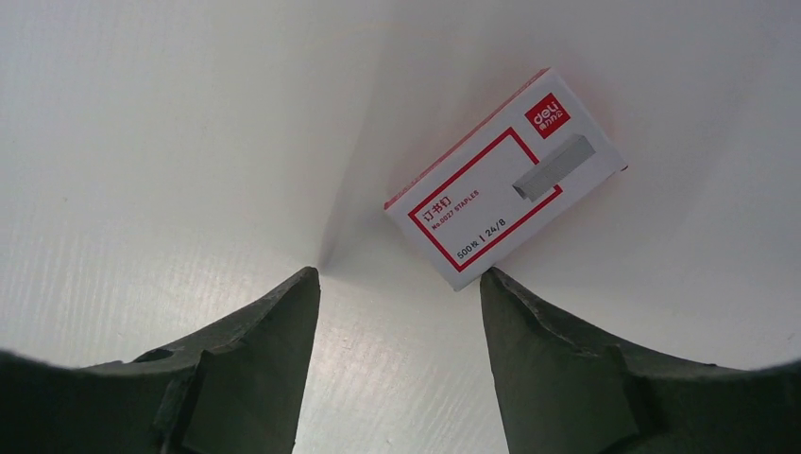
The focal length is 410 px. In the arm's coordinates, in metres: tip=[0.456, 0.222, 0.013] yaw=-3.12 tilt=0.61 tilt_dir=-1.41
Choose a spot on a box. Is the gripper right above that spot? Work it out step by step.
Box: pixel (537, 155)
Where the gripper would land: (399, 270)
Error right in the picture ≈ 0.042 m
Error up in the picture ≈ 0.045 m
Picture right, in the arm's axes = (cos(yaw), sin(yaw)) = (cos(-3.12), sin(-3.12)) = (-1.000, -0.022)
Picture up, in the arm's axes = (-sin(yaw), cos(yaw)) = (0.022, -1.000)
Move = error right × picture right + error up × picture up = 0.042 × (-1.000, -0.022) + 0.045 × (0.022, -1.000) = (-0.041, -0.046) m
New position = tip + move = (0.456, 0.222) + (-0.041, -0.046) = (0.415, 0.176) m
Length of the move = √((-0.041)² + (-0.046)²) = 0.062 m
Lined up (within 0.02 m)? 0.062 ≥ 0.02, so no
